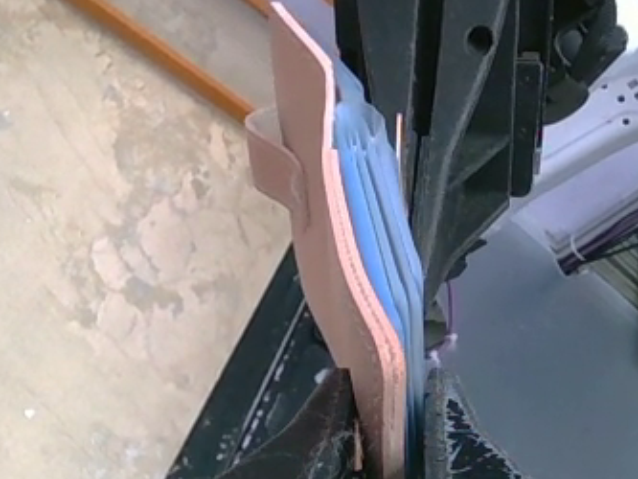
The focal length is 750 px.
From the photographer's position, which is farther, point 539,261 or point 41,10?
point 539,261

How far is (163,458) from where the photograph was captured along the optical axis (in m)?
0.54

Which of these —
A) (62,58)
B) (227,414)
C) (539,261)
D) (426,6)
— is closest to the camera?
(426,6)

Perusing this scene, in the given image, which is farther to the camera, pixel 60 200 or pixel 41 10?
pixel 41 10

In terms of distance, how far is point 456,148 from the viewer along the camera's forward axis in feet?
0.72

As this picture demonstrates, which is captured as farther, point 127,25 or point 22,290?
point 127,25

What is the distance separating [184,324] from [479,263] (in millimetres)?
394

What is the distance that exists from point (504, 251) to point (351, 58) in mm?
694

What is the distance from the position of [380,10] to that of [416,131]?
3.8 centimetres

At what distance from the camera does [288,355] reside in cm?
64.5

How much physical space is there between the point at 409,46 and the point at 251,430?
428 mm

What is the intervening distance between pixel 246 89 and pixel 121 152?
17.9 cm

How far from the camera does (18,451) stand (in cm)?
48.8

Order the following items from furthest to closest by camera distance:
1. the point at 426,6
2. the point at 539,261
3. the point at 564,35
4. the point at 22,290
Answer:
the point at 539,261 > the point at 22,290 > the point at 564,35 > the point at 426,6

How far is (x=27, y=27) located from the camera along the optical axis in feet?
2.19

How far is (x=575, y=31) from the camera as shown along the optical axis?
349 millimetres

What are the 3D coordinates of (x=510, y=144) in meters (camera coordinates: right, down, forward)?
(0.065, -0.032, 0.248)

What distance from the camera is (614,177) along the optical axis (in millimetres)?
895

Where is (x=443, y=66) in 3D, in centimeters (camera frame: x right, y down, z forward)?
(3.6, -5.0, 21.5)

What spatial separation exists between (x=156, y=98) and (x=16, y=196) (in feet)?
0.57

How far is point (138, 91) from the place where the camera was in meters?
0.70

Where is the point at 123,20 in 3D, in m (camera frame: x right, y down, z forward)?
(-0.171, -0.196, 0.704)

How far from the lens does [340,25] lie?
25.0cm
